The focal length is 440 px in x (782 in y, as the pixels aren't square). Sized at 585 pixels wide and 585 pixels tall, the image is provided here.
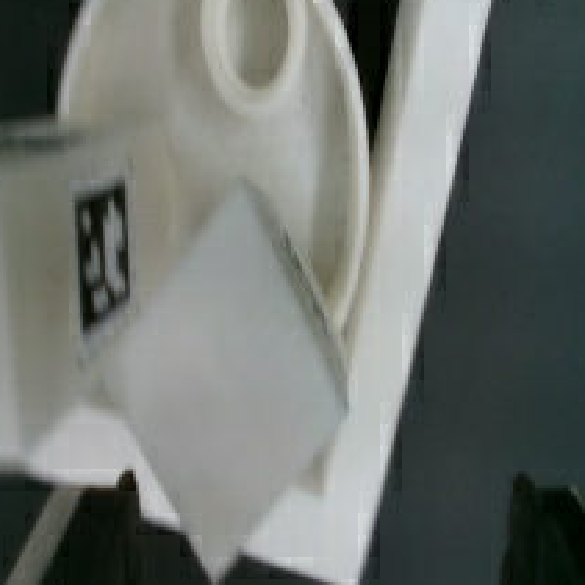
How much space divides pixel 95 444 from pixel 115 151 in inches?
2.65

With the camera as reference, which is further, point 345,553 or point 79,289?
point 345,553

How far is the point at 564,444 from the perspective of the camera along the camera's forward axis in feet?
0.65

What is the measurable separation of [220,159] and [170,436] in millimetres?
88

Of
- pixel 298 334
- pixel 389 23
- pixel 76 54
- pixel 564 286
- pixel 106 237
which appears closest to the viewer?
pixel 298 334

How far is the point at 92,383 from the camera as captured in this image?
0.366 feet

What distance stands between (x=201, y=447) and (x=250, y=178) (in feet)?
0.28

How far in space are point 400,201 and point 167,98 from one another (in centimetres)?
8.6

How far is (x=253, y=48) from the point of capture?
0.16 m

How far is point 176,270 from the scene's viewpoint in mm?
85

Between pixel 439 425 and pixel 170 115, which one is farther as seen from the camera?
pixel 439 425

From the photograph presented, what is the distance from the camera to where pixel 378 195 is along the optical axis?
153 mm

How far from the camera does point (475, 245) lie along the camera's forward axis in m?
0.18

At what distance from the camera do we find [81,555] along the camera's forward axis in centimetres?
6.9

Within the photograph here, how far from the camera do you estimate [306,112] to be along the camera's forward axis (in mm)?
164

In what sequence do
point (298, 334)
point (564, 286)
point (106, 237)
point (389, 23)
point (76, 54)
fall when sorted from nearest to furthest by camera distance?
1. point (298, 334)
2. point (106, 237)
3. point (76, 54)
4. point (389, 23)
5. point (564, 286)

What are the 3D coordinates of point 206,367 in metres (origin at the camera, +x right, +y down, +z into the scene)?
(-0.017, 0.008, 0.088)

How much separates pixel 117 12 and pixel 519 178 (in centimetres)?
15.6

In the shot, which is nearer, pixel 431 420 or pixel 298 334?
pixel 298 334

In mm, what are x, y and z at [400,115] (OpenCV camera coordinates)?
(36, -33, 145)

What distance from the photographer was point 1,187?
0.271 ft

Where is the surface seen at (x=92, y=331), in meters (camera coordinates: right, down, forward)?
(-0.050, 0.006, 0.112)
